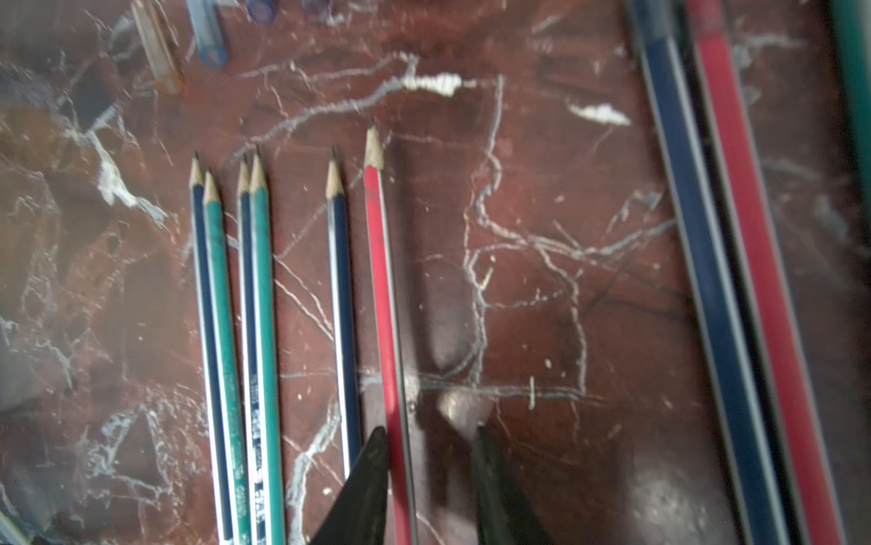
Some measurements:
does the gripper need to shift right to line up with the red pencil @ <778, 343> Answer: yes
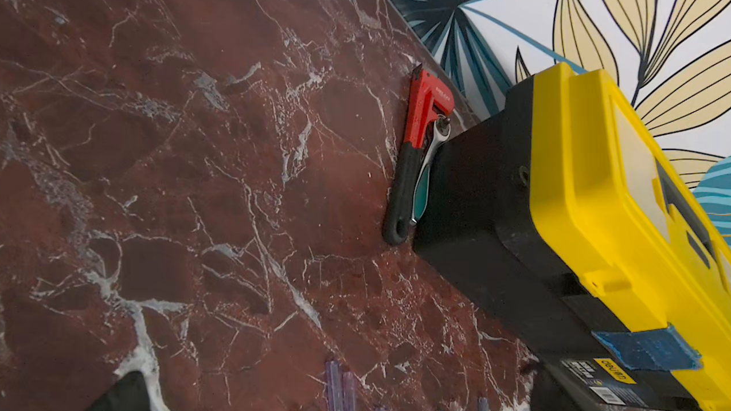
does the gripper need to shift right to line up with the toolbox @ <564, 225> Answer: yes
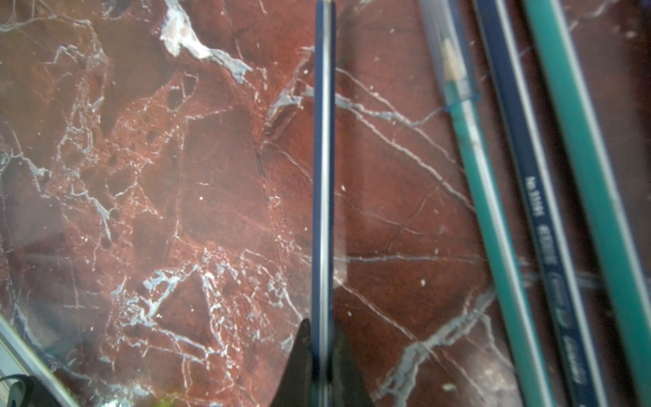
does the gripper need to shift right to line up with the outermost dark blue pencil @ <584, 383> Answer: yes
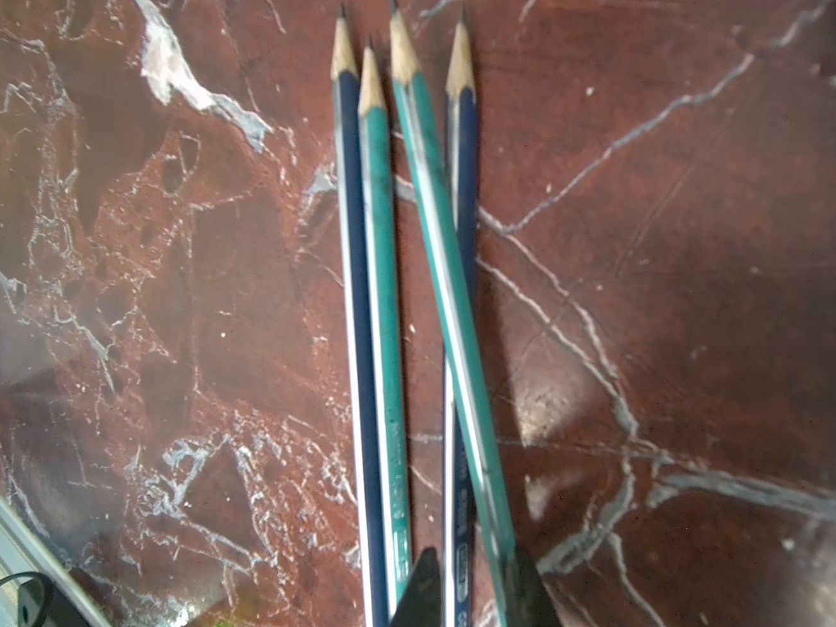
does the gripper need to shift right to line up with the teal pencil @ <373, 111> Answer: no
